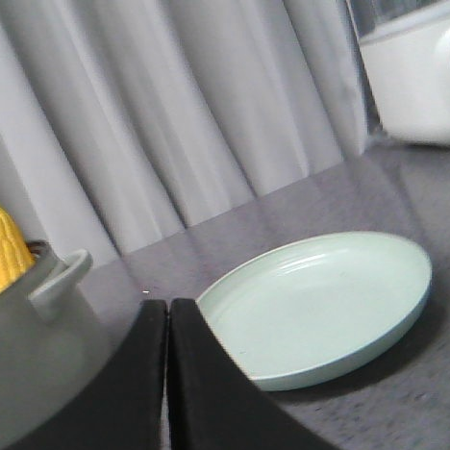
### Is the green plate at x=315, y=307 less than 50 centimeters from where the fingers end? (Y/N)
Y

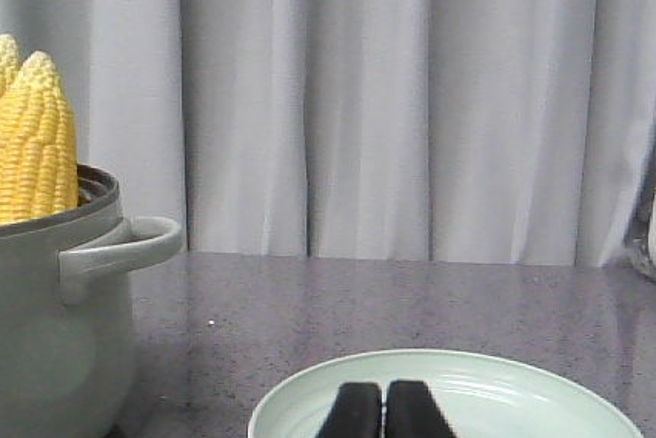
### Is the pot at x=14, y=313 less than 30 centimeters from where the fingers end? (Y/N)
Y

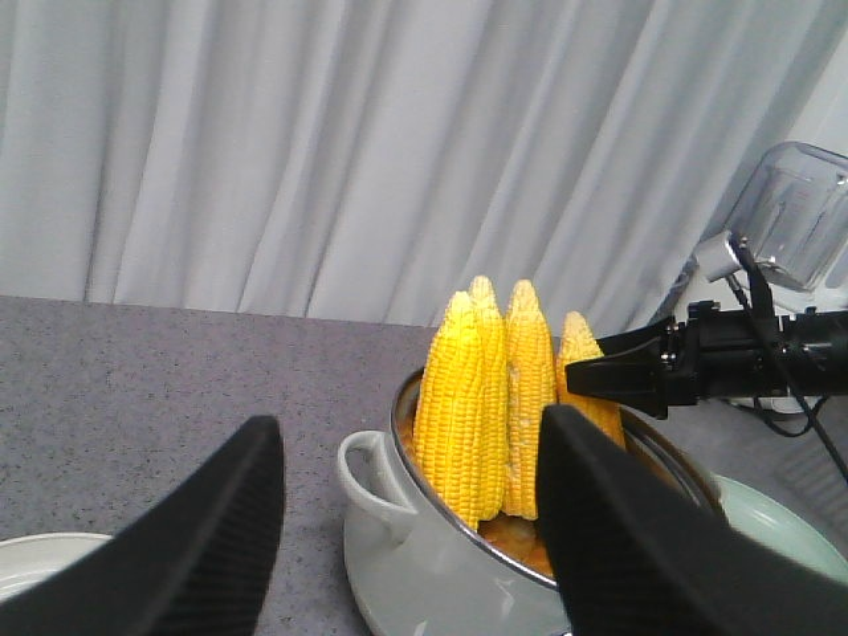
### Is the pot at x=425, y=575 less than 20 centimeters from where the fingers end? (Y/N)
N

